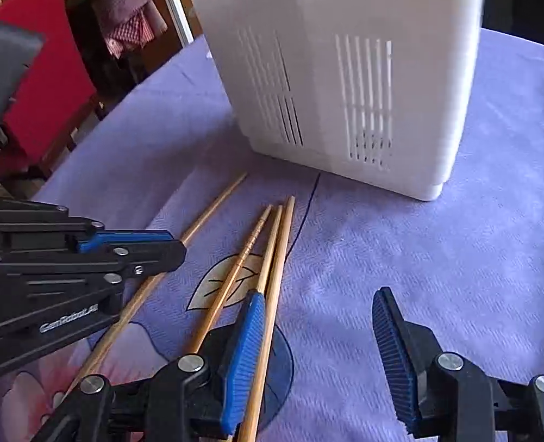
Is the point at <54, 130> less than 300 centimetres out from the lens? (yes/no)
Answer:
Yes
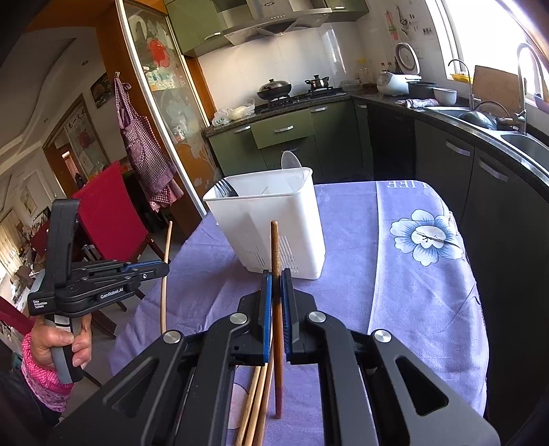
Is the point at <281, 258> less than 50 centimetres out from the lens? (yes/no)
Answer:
Yes
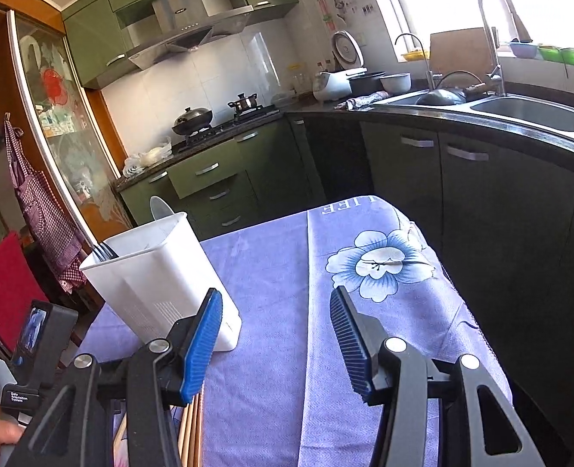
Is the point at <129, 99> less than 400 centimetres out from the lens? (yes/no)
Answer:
Yes
